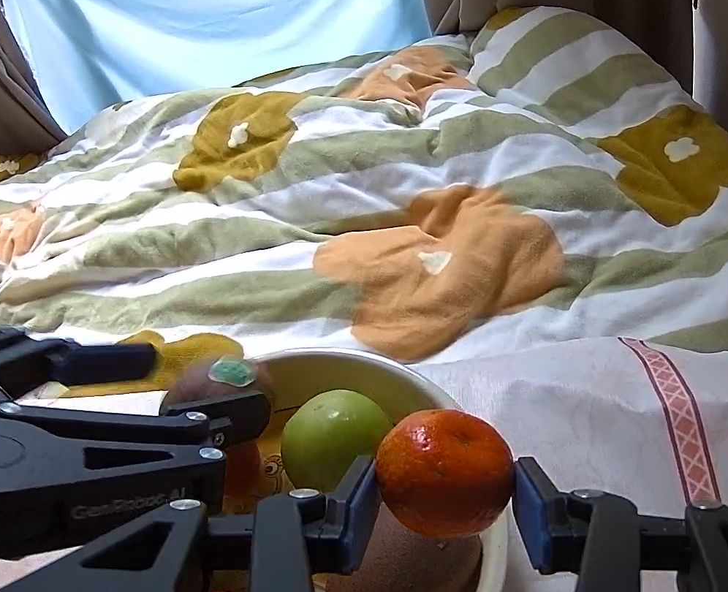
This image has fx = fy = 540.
What's the difference between how far the spot at pixel (122, 226) is and how far the orange seen at (442, 473) is from the camera?
[A] 341 millimeters [B] 726 millimeters [C] 1547 millimeters
Answer: B
Is the spot at pixel (506, 61) set back farther from the camera than the bowl seen at (495, 578)?
[A] Yes [B] No
Answer: A
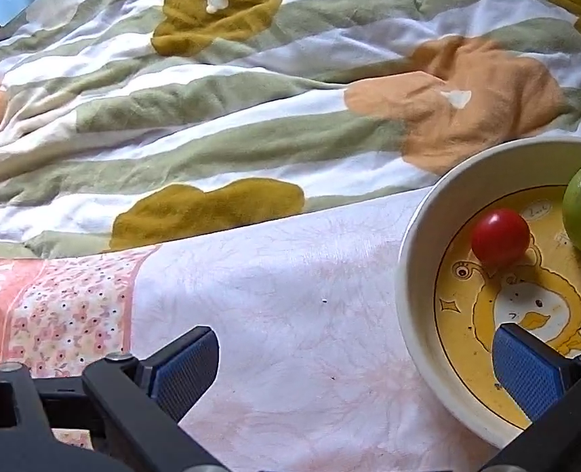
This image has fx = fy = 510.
Is the spot at pixel (490, 340) set back farther from the camera than the spot at pixel (477, 96)?
[A] Yes [B] No
Answer: B
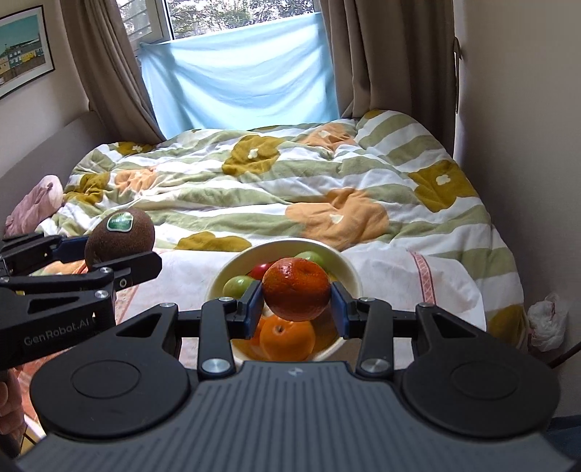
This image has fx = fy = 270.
Is the quilt seen at (290, 188) set back farther from the camera than the spot at pixel (277, 278)?
[A] Yes [B] No
Answer: A
